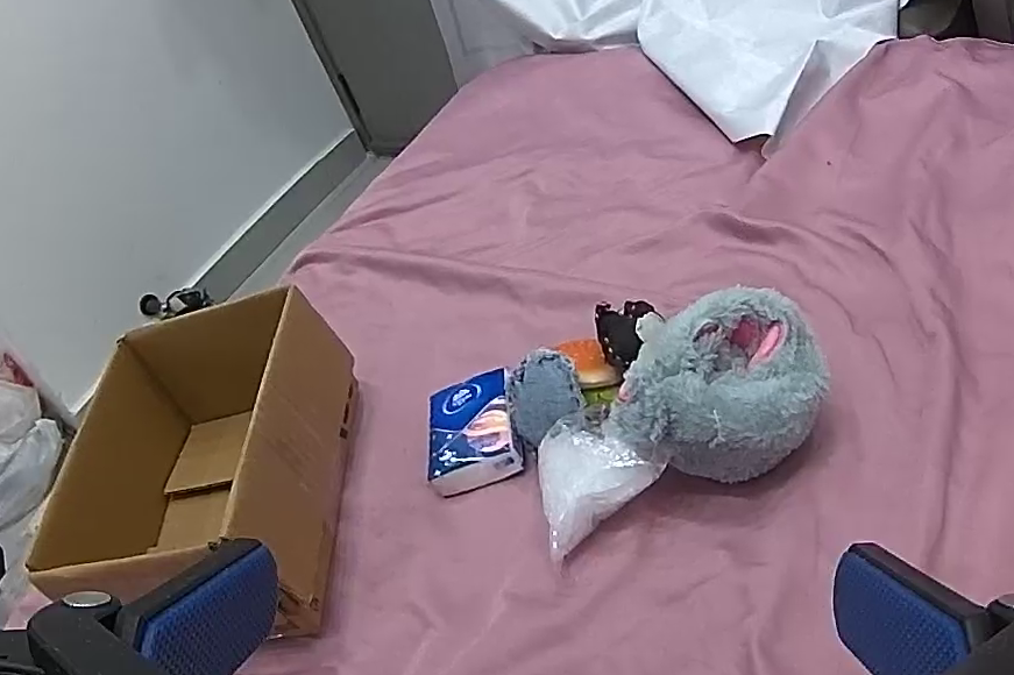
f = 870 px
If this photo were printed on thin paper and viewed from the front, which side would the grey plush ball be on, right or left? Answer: Right.
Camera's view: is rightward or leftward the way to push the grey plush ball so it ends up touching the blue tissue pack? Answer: Leftward.
